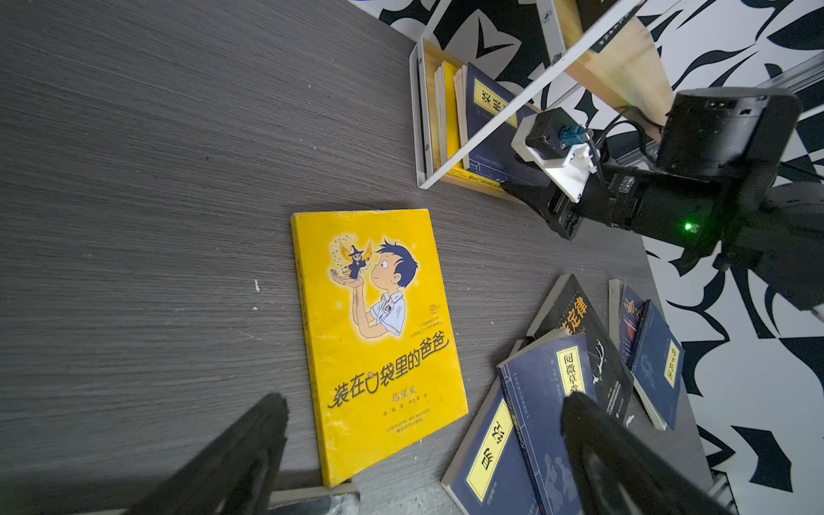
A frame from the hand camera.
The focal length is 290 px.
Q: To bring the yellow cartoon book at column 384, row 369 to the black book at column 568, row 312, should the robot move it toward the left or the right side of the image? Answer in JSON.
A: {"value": "right"}
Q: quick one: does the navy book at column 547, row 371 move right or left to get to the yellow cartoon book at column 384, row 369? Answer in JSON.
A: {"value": "left"}
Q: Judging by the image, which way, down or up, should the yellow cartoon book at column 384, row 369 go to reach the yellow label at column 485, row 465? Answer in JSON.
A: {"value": "down"}
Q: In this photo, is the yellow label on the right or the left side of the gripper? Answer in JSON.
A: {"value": "right"}
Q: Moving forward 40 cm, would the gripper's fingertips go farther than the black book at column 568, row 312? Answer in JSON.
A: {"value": true}
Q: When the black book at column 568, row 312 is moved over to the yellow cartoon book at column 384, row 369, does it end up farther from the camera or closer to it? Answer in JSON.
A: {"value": "closer"}
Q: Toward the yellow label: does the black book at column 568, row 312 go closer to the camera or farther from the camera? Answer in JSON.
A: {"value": "closer"}
